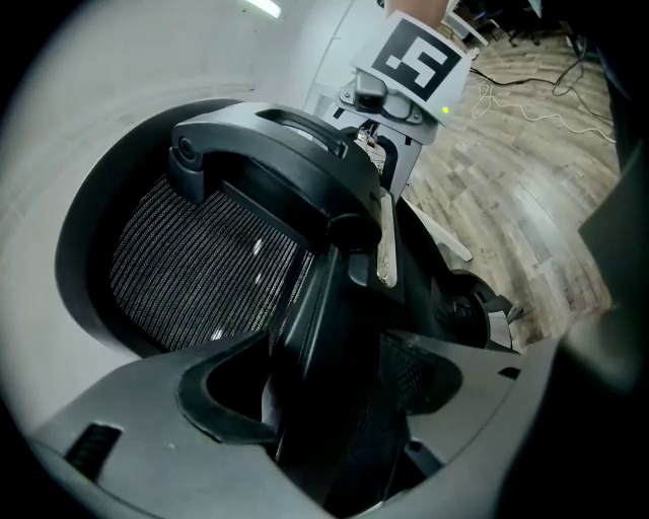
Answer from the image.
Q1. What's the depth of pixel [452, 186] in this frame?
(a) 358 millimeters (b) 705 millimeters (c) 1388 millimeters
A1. c

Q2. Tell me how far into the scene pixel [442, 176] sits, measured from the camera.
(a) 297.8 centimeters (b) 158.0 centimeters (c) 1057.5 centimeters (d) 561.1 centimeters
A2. b

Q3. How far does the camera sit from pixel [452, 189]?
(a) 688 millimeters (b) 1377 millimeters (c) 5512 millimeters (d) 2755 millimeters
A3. b

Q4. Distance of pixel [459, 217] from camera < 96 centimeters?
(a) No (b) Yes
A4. a

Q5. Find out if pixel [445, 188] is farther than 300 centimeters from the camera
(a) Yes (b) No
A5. b

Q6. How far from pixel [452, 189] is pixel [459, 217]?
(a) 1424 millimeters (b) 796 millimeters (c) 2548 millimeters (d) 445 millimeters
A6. d

